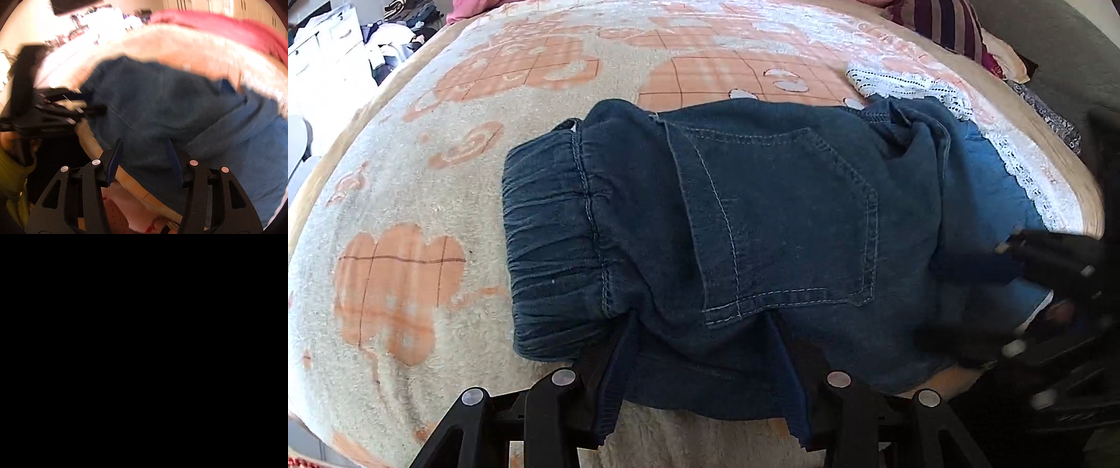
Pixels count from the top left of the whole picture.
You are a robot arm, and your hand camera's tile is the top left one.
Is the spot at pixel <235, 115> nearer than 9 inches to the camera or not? Yes
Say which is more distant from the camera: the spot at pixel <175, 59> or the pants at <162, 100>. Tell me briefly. Probably the spot at pixel <175, 59>.
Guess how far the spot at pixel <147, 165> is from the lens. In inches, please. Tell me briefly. It's 4.6 inches away.
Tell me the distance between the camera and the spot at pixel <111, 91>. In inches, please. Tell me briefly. Estimated at 7.0 inches.
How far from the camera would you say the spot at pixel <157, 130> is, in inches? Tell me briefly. It's about 5.1 inches away.
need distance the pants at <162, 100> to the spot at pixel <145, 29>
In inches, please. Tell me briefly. ~30.2 inches
